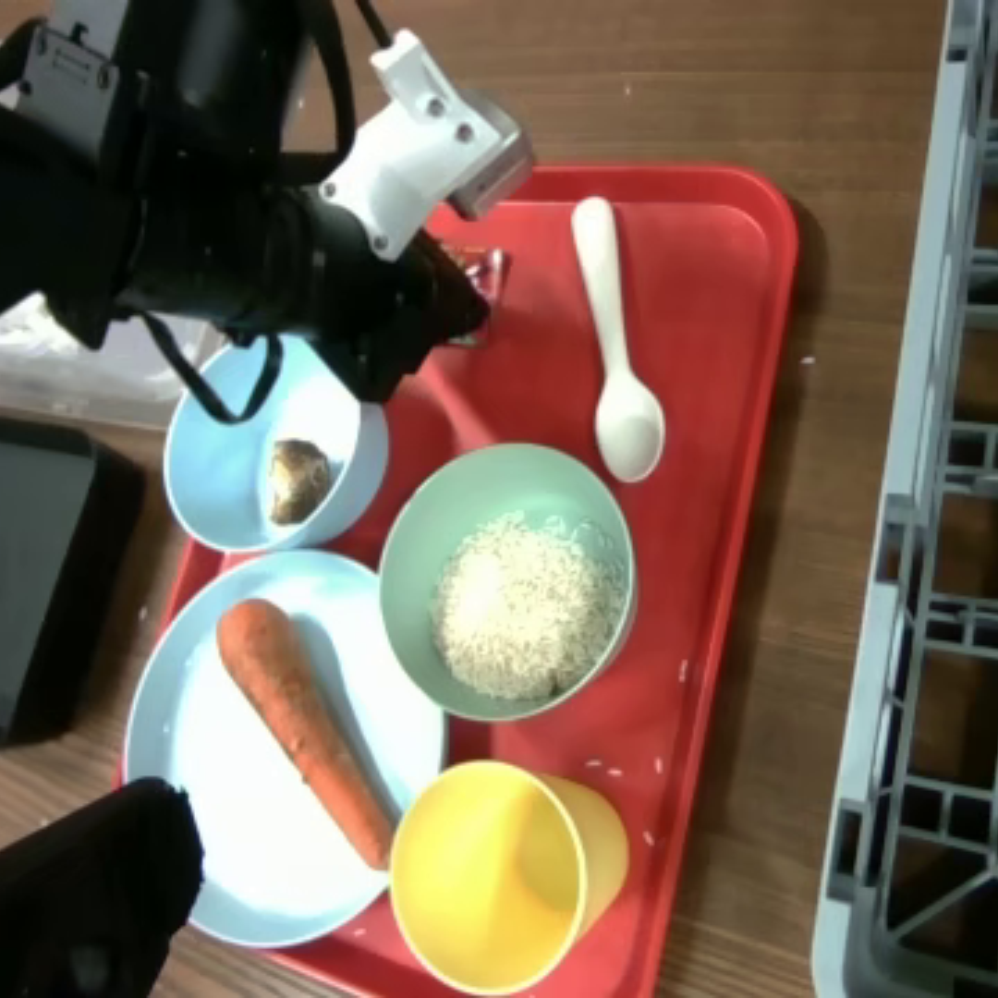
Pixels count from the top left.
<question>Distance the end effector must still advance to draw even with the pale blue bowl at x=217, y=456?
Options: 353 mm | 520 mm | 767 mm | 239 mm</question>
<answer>353 mm</answer>
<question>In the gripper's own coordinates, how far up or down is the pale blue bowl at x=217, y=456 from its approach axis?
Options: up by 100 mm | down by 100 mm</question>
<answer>down by 100 mm</answer>
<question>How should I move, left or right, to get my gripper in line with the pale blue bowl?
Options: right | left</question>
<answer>left</answer>
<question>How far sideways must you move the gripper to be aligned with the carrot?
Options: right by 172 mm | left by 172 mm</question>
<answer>left by 172 mm</answer>
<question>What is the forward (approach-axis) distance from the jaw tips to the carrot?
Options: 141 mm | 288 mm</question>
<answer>288 mm</answer>
